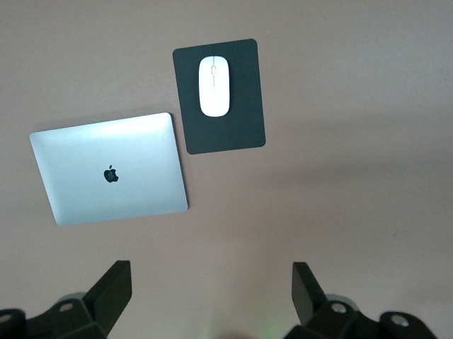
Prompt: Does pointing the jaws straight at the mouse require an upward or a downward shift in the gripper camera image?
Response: Going by the hand-eye camera, the hand must shift toward the mouse up.

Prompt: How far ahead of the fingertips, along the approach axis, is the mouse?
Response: Looking down the gripper's axis, the fingertips are behind the mouse by 0.373m.

